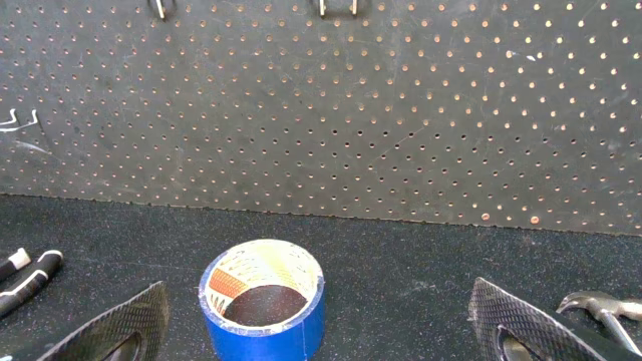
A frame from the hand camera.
Hit the pegboard @ (442, 111) sideways toward the farthest side edge of the frame. Which way is that, left or right? Answer: Left.
In the camera's view, which direction should the gripper travel to get farther from the tape roll, right or left? Answer: Right.
To move the pegboard @ (442, 111) away from the middle of the image, do I slide it right or left? Answer: Right.
